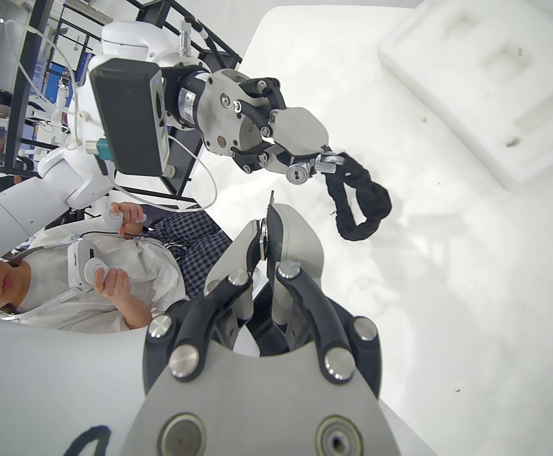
I'm trying to tell which is farther from the camera, point x=402, y=415 or the foam tray near x=476, y=86.
Answer:
Point x=402, y=415
What's the distance from my viewpoint to point x=402, y=252?
Answer:
33.2 cm
Along the viewing direction, how far away is point x=448, y=101?
Answer:
27.4 cm
Depth reading at point x=74, y=38?
Answer:
276.8 cm
Estimate the true distance between point x=481, y=241 and the foam tray near x=476, y=86.
Answer:
21.9 cm
How far back from the lens is point x=83, y=12?
Answer:
295.0 cm
Is point x=85, y=243 farther from the camera than point x=481, y=241? Reply YES or NO.
Answer:
YES
I want to know how far point x=74, y=38 is from point x=448, y=101.
Answer:
484.7 cm
